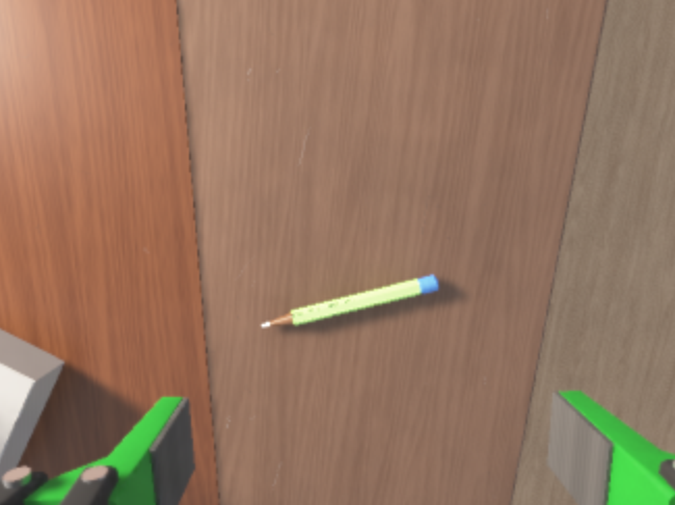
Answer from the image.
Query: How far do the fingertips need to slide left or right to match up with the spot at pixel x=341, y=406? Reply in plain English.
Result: 0.004 m to the left to line up with the spot at pixel x=341, y=406.
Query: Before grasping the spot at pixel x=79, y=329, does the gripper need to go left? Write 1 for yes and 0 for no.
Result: 1
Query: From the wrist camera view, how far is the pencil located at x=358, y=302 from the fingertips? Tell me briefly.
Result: 0.100 m in a straight line.
